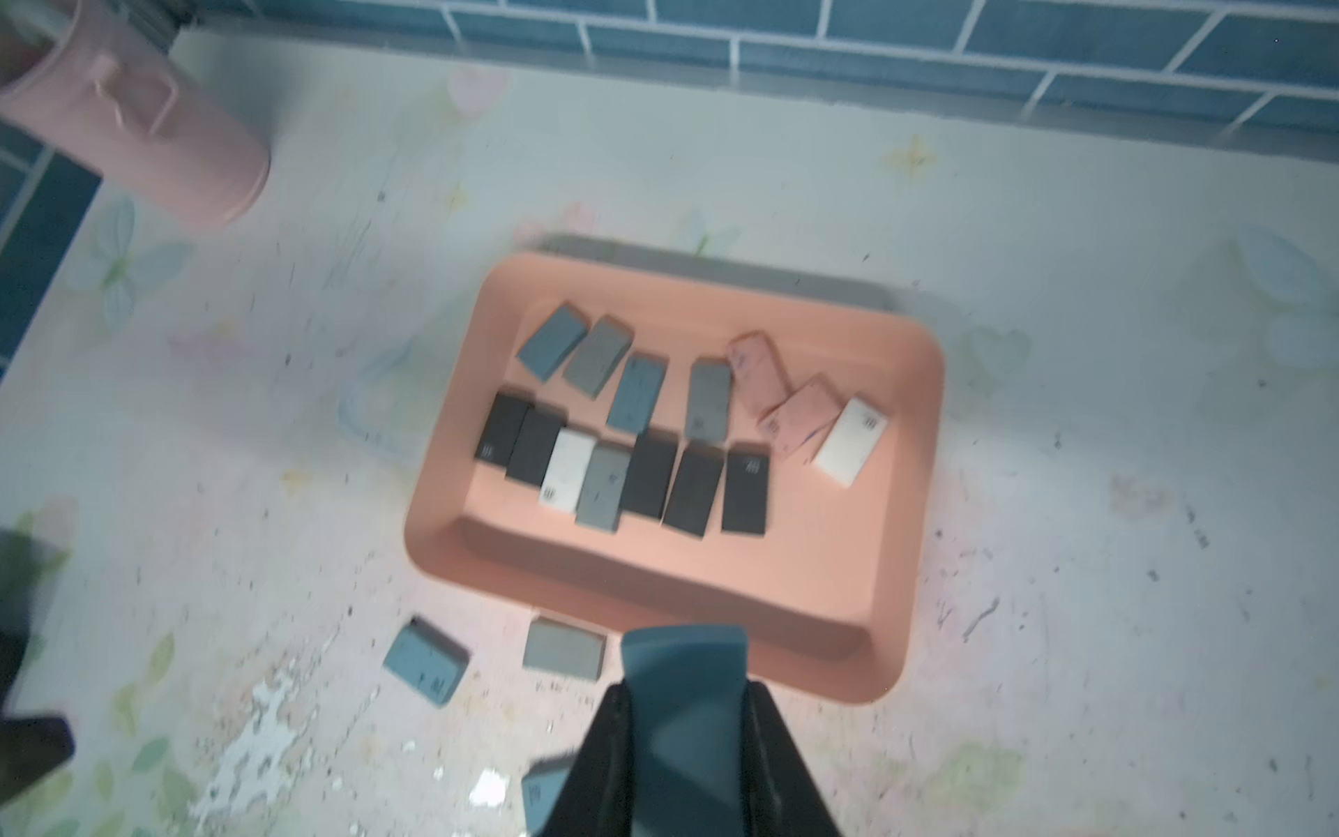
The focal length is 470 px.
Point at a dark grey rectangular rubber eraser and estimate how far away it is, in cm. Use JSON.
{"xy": [690, 503], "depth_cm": 27.6}
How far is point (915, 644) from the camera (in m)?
0.259
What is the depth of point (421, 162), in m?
0.373
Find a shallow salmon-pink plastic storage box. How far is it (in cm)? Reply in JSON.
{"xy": [816, 585], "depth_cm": 27.0}
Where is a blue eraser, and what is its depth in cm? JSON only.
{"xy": [551, 344], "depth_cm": 31.0}
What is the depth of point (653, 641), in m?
0.086
